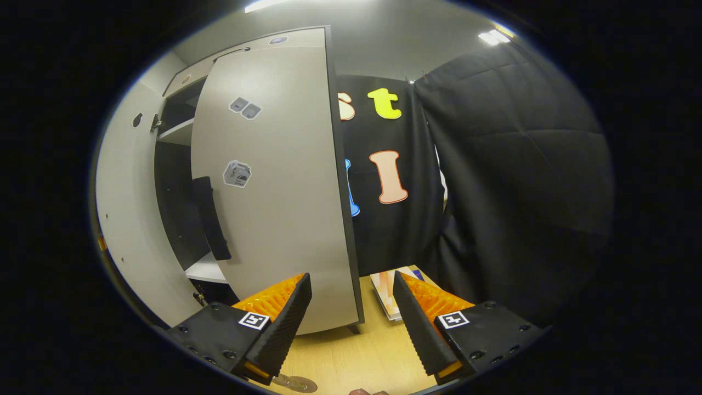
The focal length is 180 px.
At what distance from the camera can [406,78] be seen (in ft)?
2.98

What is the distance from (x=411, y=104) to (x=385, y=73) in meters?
0.32

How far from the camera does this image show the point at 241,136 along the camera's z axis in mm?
205

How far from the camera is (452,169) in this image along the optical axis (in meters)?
0.82

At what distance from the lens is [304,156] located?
0.25m

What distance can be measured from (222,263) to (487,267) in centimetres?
101.6

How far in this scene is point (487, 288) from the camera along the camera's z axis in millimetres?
599

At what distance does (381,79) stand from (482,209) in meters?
1.04

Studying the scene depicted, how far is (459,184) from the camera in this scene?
78.9cm

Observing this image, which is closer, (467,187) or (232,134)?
(232,134)

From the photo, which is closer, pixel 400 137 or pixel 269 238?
pixel 269 238

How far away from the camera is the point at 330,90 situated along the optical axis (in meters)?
0.24

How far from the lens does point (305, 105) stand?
0.758 ft

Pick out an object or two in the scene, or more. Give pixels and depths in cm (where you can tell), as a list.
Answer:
- small round disc (296, 384)
- book (392, 285)
- dark handle (208, 216): 17.1 cm

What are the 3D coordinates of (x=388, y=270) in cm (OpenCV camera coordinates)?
(22.1, 47.5, 98.5)

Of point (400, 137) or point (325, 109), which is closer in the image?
point (325, 109)

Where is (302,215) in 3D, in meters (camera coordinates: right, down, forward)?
(-0.077, 0.024, 0.262)

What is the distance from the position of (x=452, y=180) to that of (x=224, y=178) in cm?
96.9
